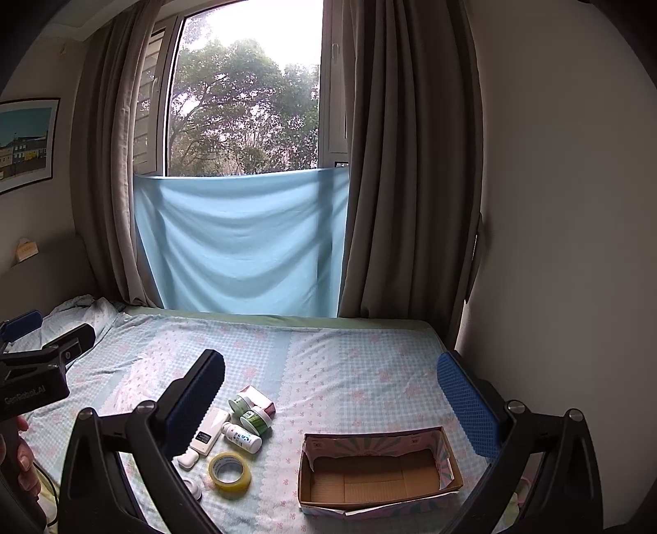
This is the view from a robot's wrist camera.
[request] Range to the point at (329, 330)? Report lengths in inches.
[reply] About 38.4in from the camera.
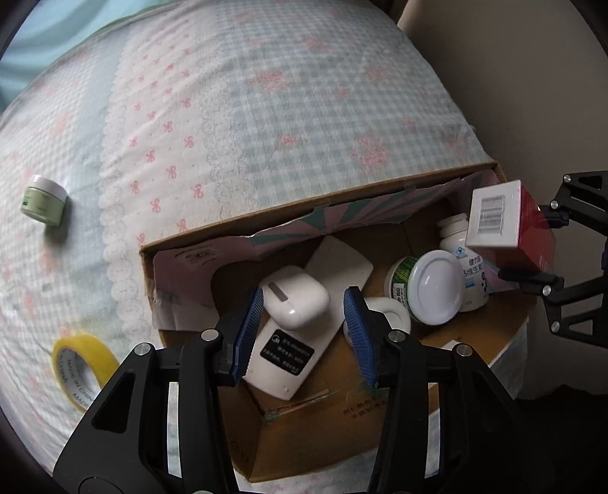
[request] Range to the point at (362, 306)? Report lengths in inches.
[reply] About 3.8in from the camera.
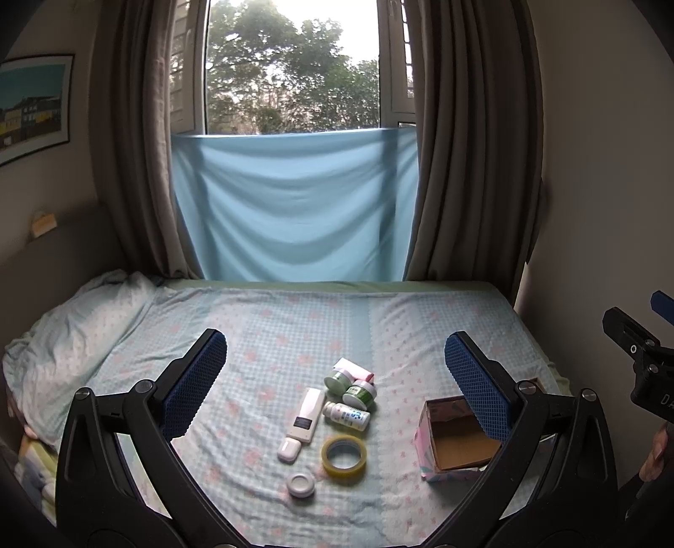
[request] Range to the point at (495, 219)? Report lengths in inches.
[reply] About 38.0in from the camera.
